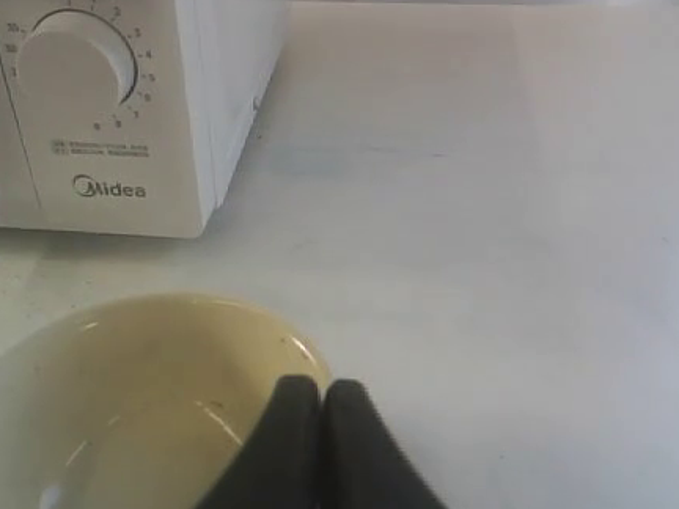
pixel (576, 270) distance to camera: 401 millimeters
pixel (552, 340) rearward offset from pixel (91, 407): 61 millimeters
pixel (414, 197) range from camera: 458 millimeters
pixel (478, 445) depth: 314 millimeters
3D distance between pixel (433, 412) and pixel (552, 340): 73 millimeters
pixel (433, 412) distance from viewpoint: 327 millimeters
